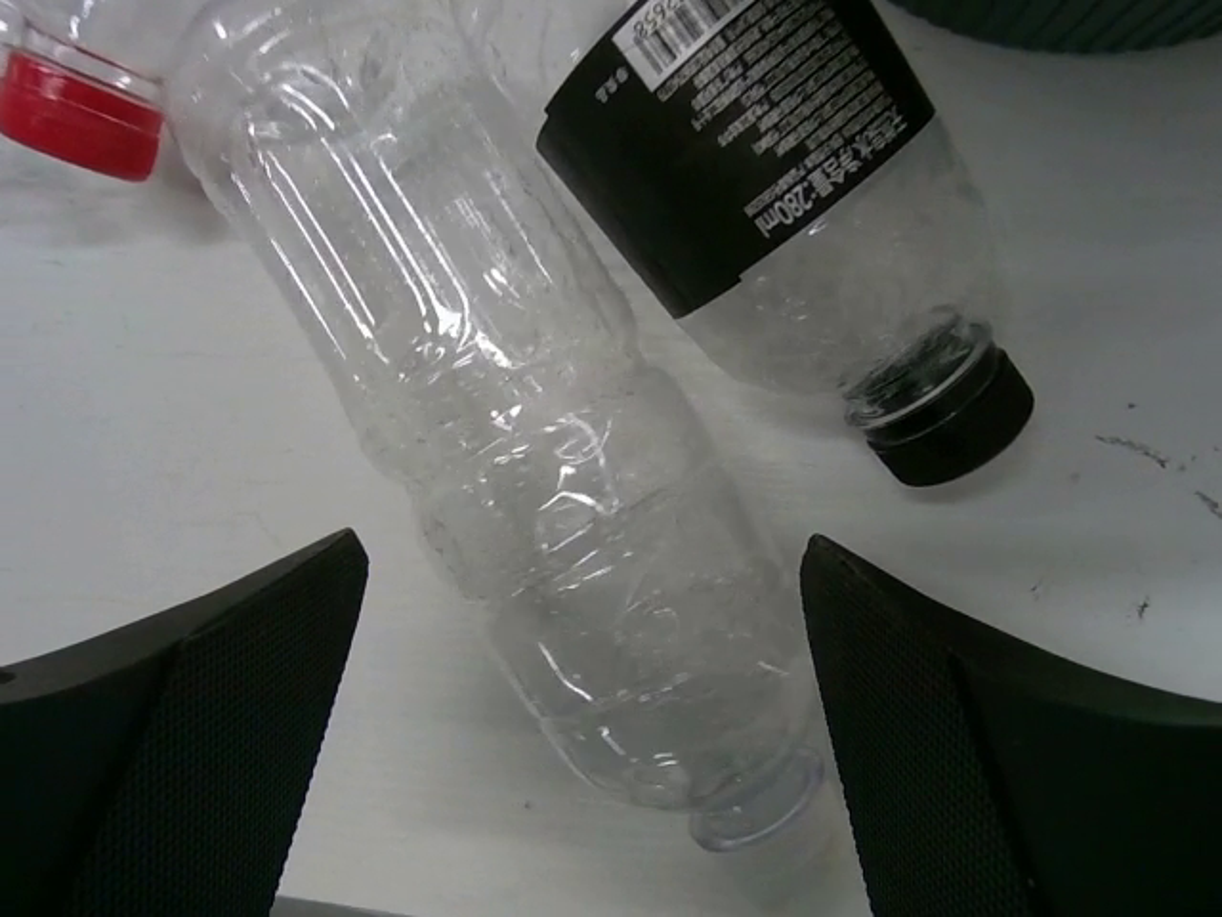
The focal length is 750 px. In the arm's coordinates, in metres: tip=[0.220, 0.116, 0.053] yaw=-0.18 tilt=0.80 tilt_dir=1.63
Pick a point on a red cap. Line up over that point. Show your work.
Red cap: at (58, 113)
Spot straight below the gripper: (619, 523)
Offset right in the image ~ -0.120 m
Offset up in the image ~ 0.092 m
Image right, in the arm's axes = (cos(yaw), sin(yaw)) = (cos(-0.18), sin(-0.18)) = (0.984, -0.179)
Image up, in the arm's axes = (-sin(yaw), cos(yaw)) = (0.179, 0.984)
Move = offset right * image right + offset up * image up = -0.120 * (0.984, -0.179) + 0.092 * (0.179, 0.984) = (-0.102, 0.112) m
New position = tip + move = (0.220, 0.116) + (-0.102, 0.112) = (0.118, 0.228) m
Length of the move = sqrt((-0.102)**2 + 0.112**2) = 0.151 m
Lined up before moving (within 0.02 m)? 0.151 >= 0.02, so no
